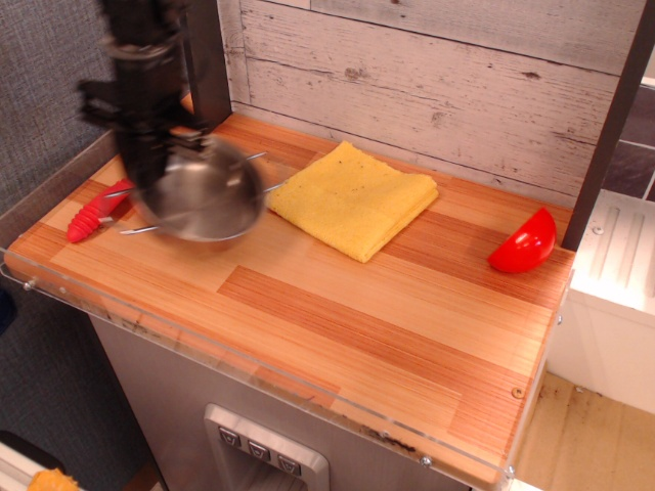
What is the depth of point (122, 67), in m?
0.395
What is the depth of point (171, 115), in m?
0.414
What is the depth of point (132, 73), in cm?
39.5
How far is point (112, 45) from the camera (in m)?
0.382
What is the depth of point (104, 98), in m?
0.420
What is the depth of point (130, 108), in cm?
41.4
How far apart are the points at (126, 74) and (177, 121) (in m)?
0.042
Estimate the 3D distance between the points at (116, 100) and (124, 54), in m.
0.049
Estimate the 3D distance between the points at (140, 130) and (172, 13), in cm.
8.7
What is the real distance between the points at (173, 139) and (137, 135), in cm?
2.9
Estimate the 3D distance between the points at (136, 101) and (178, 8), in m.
0.065
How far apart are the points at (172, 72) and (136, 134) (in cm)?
5.2
